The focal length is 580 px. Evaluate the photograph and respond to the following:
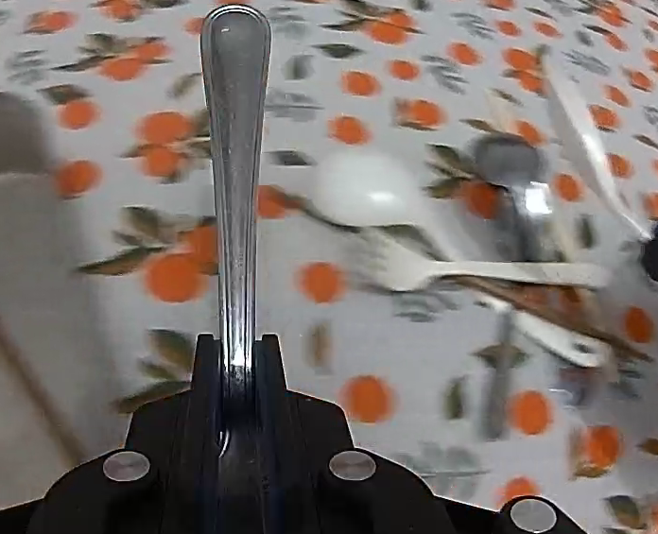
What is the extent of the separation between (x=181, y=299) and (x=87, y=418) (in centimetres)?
6.6

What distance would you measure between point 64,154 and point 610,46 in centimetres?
41.7

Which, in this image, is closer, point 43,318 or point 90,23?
point 43,318

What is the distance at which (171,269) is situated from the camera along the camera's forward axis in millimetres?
251

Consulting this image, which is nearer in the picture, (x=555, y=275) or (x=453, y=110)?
(x=555, y=275)

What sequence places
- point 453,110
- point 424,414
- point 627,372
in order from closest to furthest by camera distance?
point 424,414 → point 627,372 → point 453,110

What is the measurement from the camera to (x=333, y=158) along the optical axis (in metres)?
0.300

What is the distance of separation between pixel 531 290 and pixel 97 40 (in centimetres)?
28.9

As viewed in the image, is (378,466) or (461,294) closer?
(378,466)

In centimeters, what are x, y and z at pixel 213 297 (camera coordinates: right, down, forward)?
(-5.0, 1.3, 24.9)

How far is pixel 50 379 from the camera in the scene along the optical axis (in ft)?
0.703

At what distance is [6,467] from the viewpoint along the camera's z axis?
192 millimetres

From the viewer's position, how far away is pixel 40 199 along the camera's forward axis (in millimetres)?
252

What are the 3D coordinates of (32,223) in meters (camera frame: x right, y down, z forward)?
(-0.137, -0.019, 0.246)

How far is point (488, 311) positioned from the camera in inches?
10.64

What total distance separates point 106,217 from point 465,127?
8.19 inches

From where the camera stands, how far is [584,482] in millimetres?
234

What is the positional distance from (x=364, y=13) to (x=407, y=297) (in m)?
0.215

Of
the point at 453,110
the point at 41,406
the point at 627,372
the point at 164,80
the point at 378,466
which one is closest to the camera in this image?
the point at 378,466

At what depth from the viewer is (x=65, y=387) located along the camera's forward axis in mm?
214

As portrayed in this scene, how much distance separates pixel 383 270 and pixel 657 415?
0.163 metres

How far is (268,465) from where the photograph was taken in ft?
0.279

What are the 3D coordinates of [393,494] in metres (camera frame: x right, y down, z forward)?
(0.010, 0.032, 0.078)
